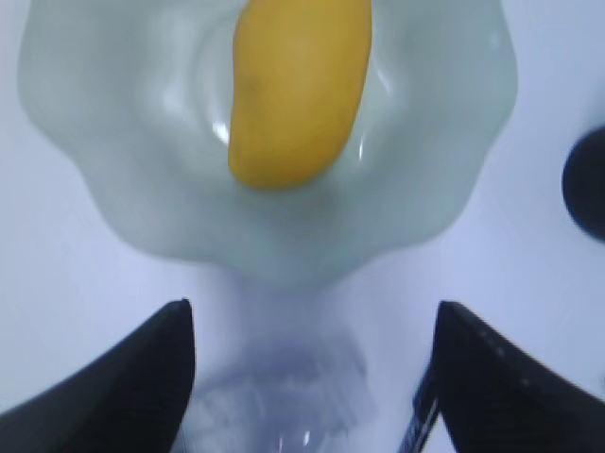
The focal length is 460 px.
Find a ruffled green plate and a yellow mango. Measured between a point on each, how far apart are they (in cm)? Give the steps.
Ruffled green plate: at (143, 217), depth ~ 24.1 cm
Yellow mango: at (298, 85), depth ~ 18.7 cm
Offset in the image plane ~ 9.7 cm
Depth offset = 24.1 - 18.7 = 5.4 cm
Distance = sqrt(offset in the image plane**2 + depth offset**2) = sqrt(9.7**2 + 5.4**2) = 11.1 cm
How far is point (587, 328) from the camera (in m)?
0.275
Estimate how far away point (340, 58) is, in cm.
19.1
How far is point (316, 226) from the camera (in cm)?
25.3
